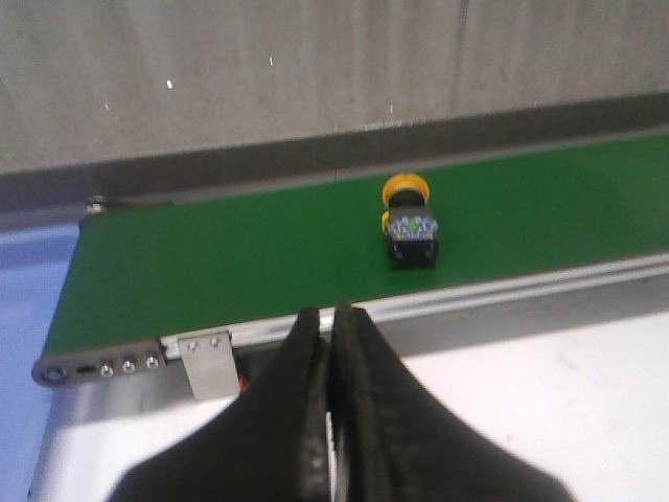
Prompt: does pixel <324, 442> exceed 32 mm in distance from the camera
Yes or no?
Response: Yes.

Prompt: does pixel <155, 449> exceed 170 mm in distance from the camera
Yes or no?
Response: Yes.

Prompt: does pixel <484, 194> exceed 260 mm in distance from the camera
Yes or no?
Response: Yes.

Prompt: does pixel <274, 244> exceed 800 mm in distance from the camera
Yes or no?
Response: No.

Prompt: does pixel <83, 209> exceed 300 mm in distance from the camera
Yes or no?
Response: Yes.

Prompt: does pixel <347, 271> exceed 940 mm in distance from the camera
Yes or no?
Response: No.

